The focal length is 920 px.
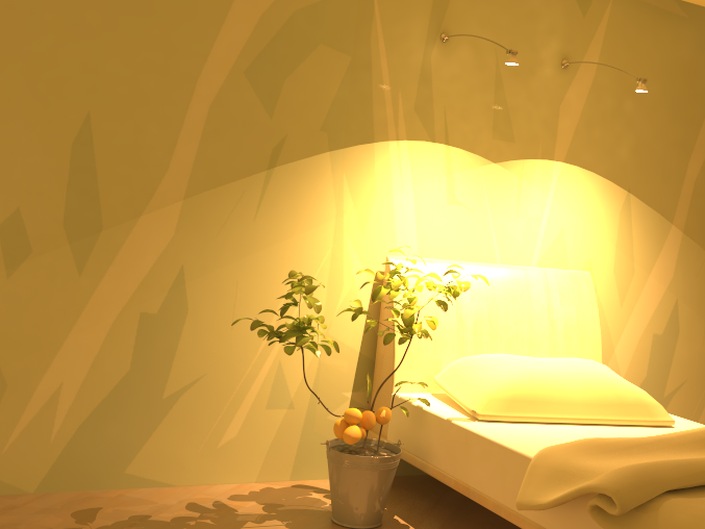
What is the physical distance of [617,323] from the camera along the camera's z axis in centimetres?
422

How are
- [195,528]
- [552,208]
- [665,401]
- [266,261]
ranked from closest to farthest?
[195,528] → [266,261] → [552,208] → [665,401]

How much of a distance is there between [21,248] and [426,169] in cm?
155

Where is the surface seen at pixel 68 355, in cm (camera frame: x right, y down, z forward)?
(-96, 31, 320)

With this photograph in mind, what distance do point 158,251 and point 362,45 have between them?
3.64 ft

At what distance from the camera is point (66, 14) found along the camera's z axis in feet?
10.2

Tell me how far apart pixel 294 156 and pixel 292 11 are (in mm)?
538

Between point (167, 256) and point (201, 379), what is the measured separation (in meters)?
0.47

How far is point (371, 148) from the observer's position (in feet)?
11.8

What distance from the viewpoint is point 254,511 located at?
3.20 m

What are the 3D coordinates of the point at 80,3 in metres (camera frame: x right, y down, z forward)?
(-0.91, -0.87, 3.11)

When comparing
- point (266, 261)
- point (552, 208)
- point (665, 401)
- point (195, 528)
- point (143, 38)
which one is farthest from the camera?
point (665, 401)

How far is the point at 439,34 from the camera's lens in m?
3.70

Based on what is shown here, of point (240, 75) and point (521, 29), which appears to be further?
point (521, 29)

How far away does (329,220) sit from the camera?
140 inches

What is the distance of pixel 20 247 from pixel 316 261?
105cm

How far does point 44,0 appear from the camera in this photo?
10.1ft

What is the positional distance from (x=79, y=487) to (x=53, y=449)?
166 mm

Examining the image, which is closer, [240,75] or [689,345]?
[240,75]

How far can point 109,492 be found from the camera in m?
3.28

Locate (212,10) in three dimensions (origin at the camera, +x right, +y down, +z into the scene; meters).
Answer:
(-0.50, -0.91, 3.30)

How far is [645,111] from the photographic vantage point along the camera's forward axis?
419 cm

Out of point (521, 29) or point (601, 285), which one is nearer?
point (521, 29)
